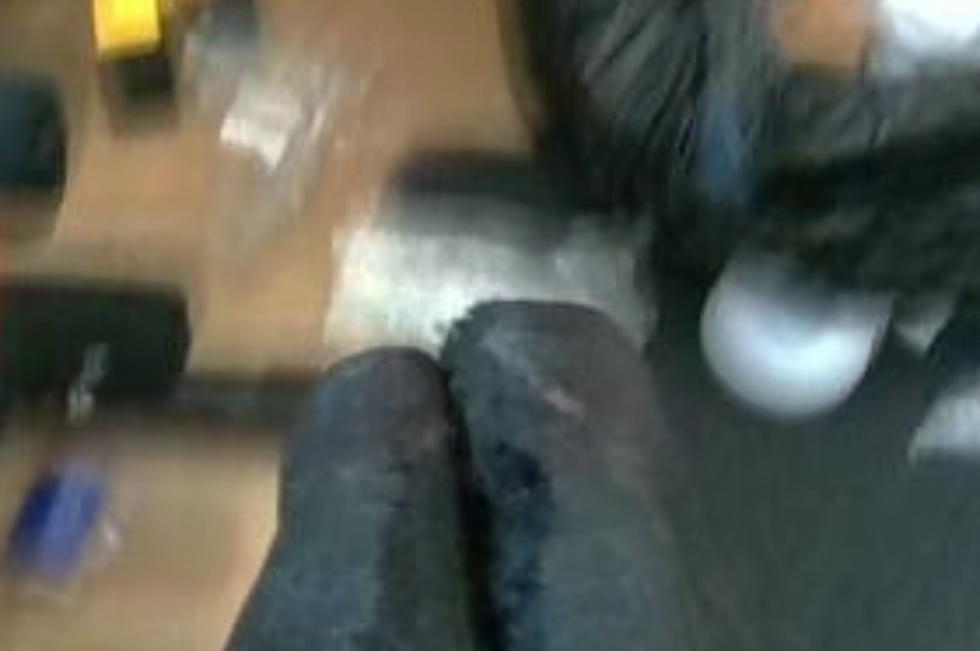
1. If the white ball were pushed to the right in the image, would it end up nearer the photo's centre?
no
2. Moving sideways, through which edge could the white ball leave the frame after the shorter trip: right or left?
right
